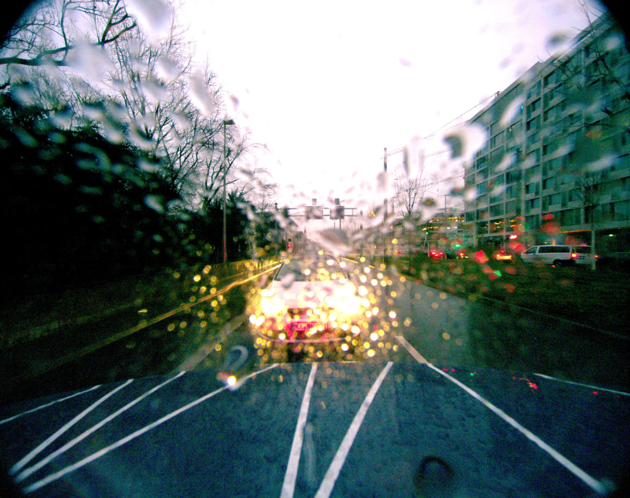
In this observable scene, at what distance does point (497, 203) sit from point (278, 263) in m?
51.7

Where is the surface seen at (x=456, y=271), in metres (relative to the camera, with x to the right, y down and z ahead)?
(8.42, 1.22, 13.29)

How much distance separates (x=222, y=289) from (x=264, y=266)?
10137 millimetres

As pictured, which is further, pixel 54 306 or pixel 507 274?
pixel 507 274

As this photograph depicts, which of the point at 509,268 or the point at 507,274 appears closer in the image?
the point at 507,274

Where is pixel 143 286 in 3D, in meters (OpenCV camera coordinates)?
(-4.60, 0.92, 5.89)

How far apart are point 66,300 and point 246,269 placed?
10.3 metres

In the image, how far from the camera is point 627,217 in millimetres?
26892

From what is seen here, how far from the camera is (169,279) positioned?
693 cm

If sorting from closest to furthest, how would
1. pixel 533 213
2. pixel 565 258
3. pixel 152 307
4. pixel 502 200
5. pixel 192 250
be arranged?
pixel 152 307
pixel 192 250
pixel 565 258
pixel 533 213
pixel 502 200

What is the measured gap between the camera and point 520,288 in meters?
8.02

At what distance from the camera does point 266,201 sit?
3137 centimetres

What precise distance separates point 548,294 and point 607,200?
38184mm

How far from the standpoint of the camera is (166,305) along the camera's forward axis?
658cm

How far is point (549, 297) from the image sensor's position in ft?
20.6

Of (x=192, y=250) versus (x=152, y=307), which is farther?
(x=192, y=250)

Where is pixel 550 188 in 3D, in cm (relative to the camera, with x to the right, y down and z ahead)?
(3790, -1013, 3572)

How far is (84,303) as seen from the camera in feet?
14.4

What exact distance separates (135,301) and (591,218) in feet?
77.1

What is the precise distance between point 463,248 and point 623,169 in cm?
3963

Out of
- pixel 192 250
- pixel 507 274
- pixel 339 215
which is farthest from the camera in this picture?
pixel 339 215

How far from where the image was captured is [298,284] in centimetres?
545

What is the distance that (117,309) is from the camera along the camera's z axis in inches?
201
